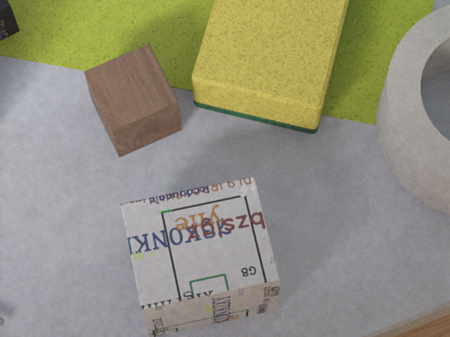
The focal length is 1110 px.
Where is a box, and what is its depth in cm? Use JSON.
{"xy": [202, 256], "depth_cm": 54.5}
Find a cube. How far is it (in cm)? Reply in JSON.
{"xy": [133, 100], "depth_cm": 59.9}
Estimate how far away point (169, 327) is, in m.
0.580
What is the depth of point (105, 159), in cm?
63.0
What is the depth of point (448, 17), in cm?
60.6
